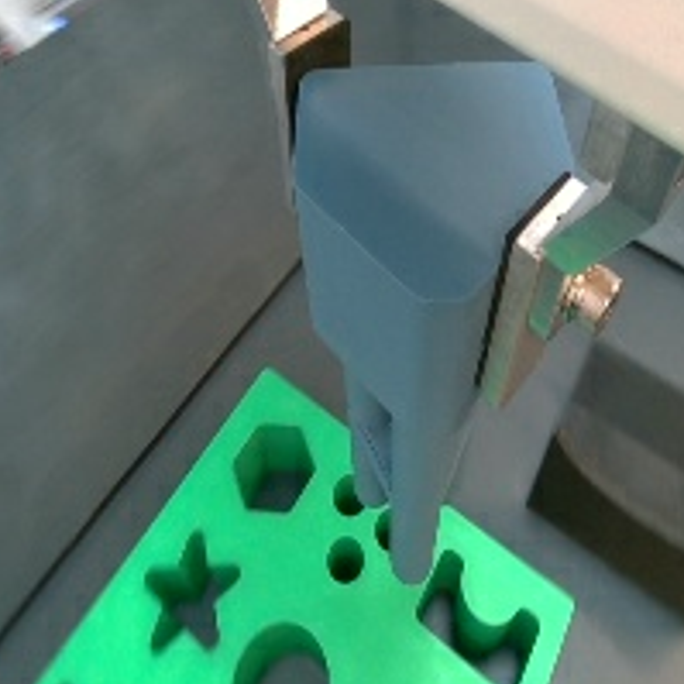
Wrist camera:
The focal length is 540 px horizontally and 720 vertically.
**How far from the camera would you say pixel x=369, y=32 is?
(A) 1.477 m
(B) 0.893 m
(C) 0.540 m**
C

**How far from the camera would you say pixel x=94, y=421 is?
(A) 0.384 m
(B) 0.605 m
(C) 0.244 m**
A

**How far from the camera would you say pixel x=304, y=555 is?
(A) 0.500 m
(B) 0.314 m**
B

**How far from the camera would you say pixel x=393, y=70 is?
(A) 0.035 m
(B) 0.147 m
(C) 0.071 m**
B

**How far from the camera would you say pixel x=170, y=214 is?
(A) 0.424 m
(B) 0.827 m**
A

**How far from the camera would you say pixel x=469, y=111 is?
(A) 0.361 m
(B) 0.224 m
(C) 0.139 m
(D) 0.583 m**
C

